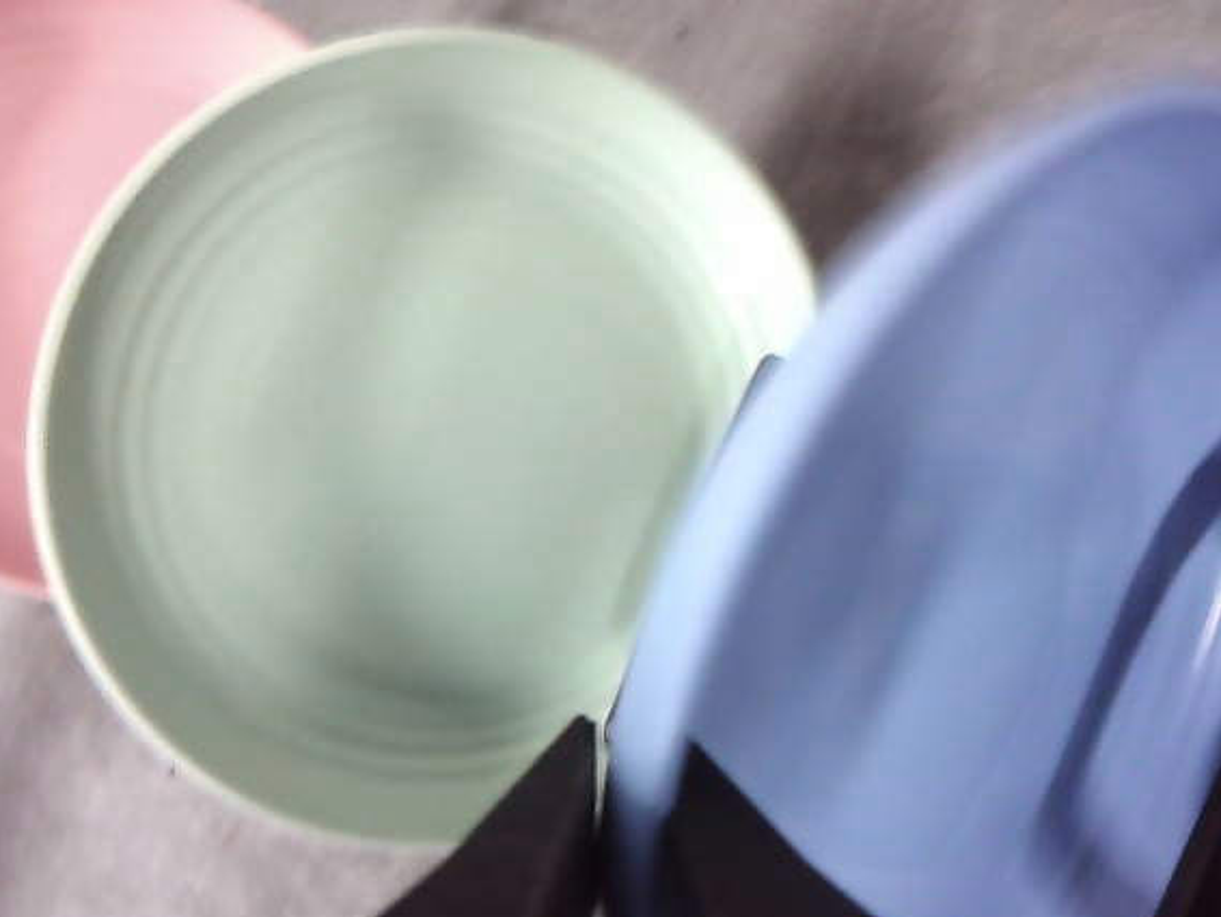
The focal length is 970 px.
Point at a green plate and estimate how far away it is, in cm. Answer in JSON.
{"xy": [398, 430], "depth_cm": 25.5}
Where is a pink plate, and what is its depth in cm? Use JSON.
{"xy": [1, 257], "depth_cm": 31.2}
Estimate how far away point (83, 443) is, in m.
0.212
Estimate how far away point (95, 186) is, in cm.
31.6
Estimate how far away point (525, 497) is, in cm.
27.1
